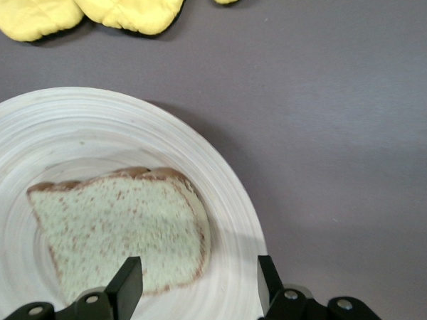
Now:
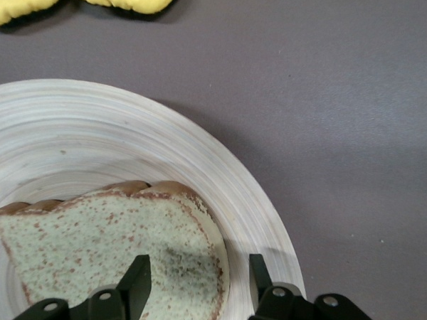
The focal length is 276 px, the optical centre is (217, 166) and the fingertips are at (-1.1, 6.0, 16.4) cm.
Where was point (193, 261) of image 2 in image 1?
[182, 228]
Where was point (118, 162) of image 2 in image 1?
[125, 152]
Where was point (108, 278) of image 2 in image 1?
[116, 241]
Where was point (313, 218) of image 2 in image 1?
[280, 200]
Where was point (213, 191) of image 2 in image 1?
[198, 176]
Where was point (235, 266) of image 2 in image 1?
[215, 234]
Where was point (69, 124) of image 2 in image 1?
[87, 121]
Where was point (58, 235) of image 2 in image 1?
[77, 207]
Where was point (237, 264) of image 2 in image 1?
[216, 233]
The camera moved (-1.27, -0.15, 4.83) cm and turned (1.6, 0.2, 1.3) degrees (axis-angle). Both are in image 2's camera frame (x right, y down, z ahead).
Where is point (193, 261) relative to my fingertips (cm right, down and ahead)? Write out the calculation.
Match in image 1: (182, 228)
Lens distortion: small
With the camera's turn undone = (182, 228) rotated by (-1.6, -0.2, -1.3) degrees = (182, 237)
Disparity in y = 237 − 261 = -24 px
Pixels from centre = 237 − 166 = 71 px
Depth = (focal length × move down − pixels from centre × move ahead) ÷ disparity = (276 × (-0.15) − 71 × 4.83) ÷ (-24) = (-41.4 − 342.93) ÷ (-24) = -384.33 ÷ (-24) = 16.0 cm
Right of the camera = (x − centre x) × depth ÷ focal length = (193 − 217) × 16.0 ÷ 276 = -1.4 cm
Down from the camera = (y − centre y) × depth ÷ focal length = (261 − 166) × 16.0 ÷ 276 = 5.5 cm
Offset = (right, down, depth) − fingertips = (-1.4, 5.5, 16.0) − (-1.1, 6.0, 16.4) = (-0.3, -0.5, -0.4) cm
Is that point where the fingertips would close? yes
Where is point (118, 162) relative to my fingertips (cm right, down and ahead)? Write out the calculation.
Match in image 1: (125, 152)
Lens distortion: small
With the camera's turn undone = (125, 152) rotated by (-1.6, -0.2, -1.3) degrees = (124, 162)
Disparity in x = 124 − 118 = 6 px, too small to triangulate
Depth ≈ 18.0 cm
Right of the camera = (x − centre x) × depth ÷ focal length = (118 − 217) × 18.0 ÷ 276 = -6.5 cm
Down from the camera = (y − centre y) × depth ÷ focal length = (162 − 166) × 18.0 ÷ 276 = -0.3 cm
Offset = (right, down, depth) − fingertips = (-6.5, -0.3, 18.0) − (-1.1, 6.0, 16.4) = (-5.4, -6.3, 1.6) cm
Is that point where the fingertips would close? no
